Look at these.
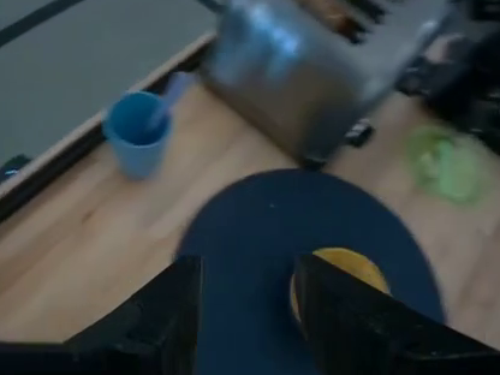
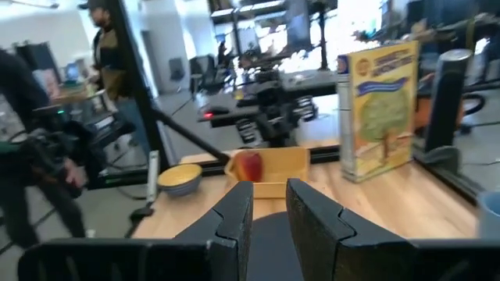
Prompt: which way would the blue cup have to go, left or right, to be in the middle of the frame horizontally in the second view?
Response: Left

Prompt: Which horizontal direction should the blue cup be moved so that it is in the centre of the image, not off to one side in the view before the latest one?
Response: Right

